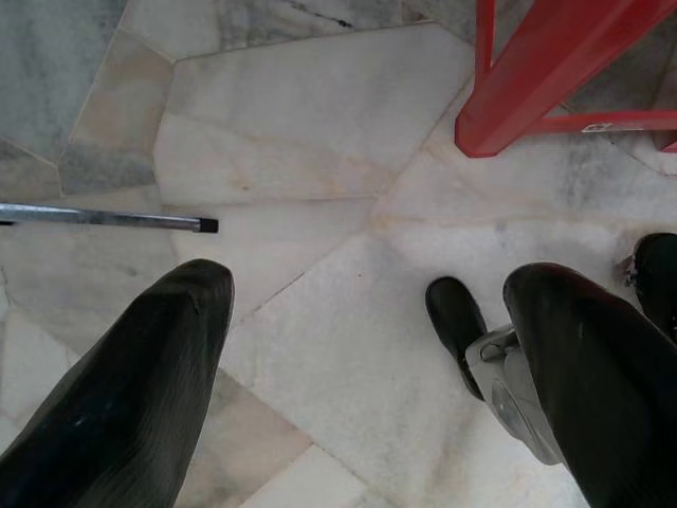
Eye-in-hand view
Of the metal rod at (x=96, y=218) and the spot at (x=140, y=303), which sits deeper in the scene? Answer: The metal rod at (x=96, y=218) lies farther out.
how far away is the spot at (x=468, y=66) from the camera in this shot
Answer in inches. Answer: Around 25.4 inches.
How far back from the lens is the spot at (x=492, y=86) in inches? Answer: Looks like 19.8 inches.
